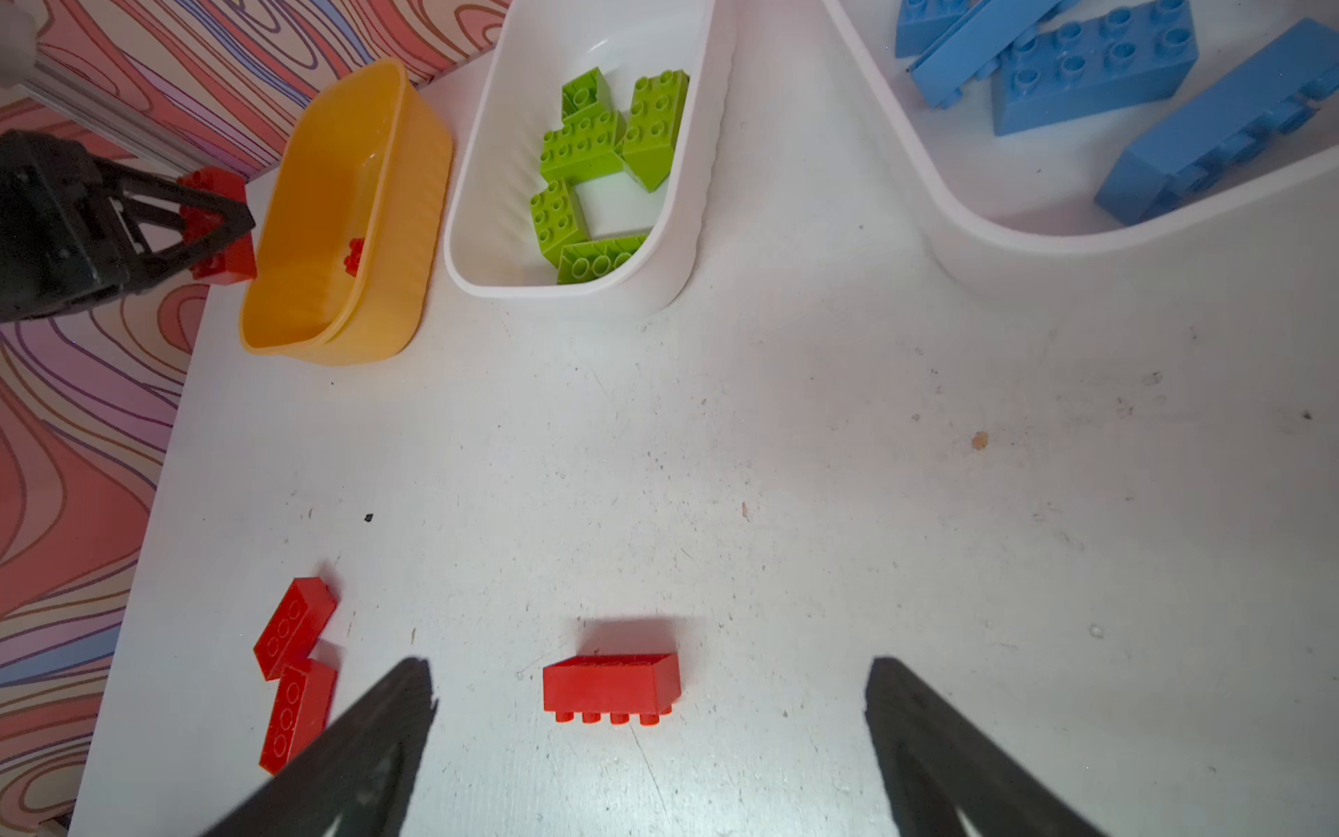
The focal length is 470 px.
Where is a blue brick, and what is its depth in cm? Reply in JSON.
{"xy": [1109, 62], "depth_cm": 19.8}
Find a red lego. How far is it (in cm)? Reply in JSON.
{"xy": [621, 684], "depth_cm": 22.3}
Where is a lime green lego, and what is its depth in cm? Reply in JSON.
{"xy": [657, 94], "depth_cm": 28.0}
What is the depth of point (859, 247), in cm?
25.2
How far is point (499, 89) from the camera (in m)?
0.325
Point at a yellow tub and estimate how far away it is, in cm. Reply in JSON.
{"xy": [360, 184], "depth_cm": 48.4}
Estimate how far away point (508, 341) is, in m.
0.350
